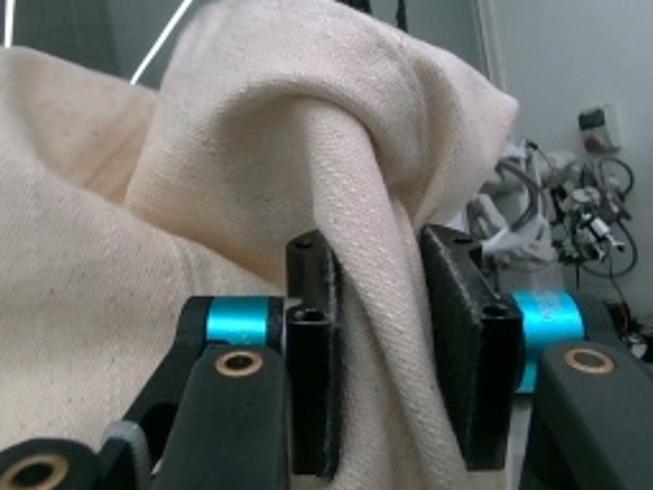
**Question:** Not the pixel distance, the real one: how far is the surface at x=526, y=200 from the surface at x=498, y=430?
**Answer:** 3.03 metres.

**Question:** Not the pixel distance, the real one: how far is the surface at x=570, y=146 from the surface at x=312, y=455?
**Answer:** 3.70 metres.

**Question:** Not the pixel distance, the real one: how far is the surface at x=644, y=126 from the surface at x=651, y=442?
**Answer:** 3.51 metres.

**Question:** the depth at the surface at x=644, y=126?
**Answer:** 3.05 metres.

